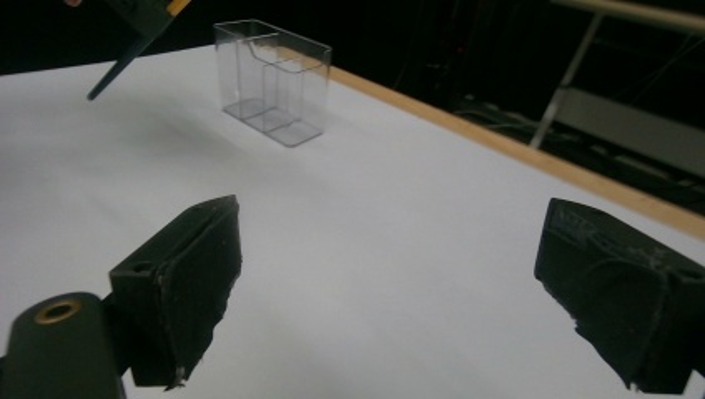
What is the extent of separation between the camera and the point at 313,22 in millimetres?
1533

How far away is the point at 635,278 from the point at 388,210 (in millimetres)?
278

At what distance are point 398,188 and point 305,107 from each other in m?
0.134

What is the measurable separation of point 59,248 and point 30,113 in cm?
23.2

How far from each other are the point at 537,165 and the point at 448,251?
0.264m

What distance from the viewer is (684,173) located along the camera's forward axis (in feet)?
5.748

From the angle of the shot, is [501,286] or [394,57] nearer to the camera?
[501,286]

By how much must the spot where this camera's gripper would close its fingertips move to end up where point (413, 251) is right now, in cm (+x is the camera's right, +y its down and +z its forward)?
(4.2, 3.8, 19.1)

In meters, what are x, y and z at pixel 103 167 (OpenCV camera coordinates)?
(-0.233, -0.030, 0.338)

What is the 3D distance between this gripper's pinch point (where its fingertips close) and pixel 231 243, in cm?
4.6

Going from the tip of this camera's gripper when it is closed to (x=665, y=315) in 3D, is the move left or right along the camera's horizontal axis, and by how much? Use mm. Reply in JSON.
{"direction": "right", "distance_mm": 44}

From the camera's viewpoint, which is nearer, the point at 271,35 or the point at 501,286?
the point at 501,286

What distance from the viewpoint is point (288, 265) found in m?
0.275

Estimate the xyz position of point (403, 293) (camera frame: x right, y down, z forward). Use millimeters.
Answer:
(38, 70, 268)

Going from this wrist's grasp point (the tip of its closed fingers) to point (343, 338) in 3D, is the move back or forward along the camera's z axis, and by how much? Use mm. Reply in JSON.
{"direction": "forward", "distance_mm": 121}

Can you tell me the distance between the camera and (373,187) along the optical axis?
1.207 feet

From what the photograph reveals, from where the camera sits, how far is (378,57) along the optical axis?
4.998 ft

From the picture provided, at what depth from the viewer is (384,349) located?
231 mm

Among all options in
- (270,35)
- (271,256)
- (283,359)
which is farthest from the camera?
(270,35)

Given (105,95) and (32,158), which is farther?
(105,95)

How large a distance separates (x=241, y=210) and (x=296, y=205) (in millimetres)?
48

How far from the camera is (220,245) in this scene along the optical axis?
0.261 ft

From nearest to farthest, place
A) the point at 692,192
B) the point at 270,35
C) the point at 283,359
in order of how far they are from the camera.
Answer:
the point at 283,359 → the point at 270,35 → the point at 692,192

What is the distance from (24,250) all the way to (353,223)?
0.800 feet

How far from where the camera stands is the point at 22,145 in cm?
34.8

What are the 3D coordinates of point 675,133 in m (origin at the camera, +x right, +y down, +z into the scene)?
(1.207, -0.244, 1.337)

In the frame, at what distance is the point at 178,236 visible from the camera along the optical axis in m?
0.071
